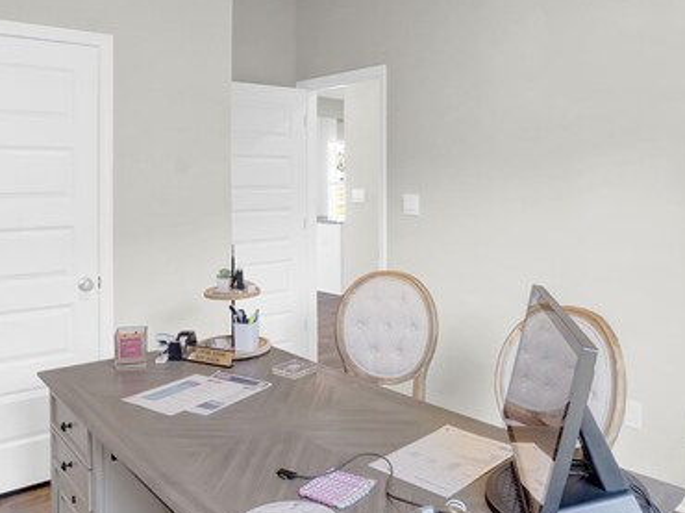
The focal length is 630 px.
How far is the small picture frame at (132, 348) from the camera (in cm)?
210.0
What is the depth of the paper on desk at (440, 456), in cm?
145.9
